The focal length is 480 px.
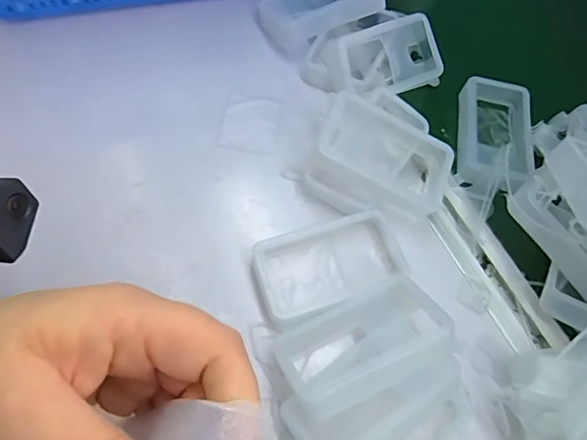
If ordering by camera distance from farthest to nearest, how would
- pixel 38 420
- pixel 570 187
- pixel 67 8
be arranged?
pixel 67 8 > pixel 570 187 > pixel 38 420

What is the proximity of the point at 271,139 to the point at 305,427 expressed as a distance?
0.201m

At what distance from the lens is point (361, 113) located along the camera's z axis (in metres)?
0.327

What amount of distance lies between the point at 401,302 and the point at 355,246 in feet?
0.177

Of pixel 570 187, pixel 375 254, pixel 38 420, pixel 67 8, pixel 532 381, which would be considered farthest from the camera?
pixel 67 8

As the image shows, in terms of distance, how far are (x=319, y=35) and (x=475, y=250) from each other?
207 millimetres

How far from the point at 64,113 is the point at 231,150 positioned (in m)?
0.262

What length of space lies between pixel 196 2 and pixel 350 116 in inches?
7.45

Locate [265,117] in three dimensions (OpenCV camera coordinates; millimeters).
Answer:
(-21, -78, 366)

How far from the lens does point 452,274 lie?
324mm

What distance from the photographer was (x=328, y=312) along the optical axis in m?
0.288

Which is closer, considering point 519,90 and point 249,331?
point 249,331

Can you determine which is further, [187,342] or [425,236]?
[425,236]

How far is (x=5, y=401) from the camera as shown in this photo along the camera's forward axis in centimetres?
12.5

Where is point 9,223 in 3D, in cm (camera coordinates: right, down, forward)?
(-12.0, 0.1, 20.2)

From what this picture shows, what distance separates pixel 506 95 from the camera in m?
0.405

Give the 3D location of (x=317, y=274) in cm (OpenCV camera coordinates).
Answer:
(1.6, 3.6, 31.8)

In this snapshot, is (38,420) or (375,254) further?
(375,254)

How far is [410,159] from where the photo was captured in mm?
345

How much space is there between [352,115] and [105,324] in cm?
23.0

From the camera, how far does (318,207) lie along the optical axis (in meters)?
0.338

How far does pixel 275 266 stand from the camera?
31.6 centimetres

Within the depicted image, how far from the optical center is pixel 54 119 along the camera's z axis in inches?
20.10
